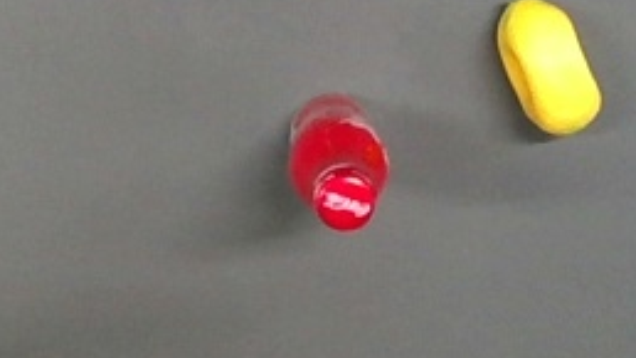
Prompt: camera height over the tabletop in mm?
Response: 622 millimetres.

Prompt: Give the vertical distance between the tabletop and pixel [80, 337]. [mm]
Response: 0 millimetres.

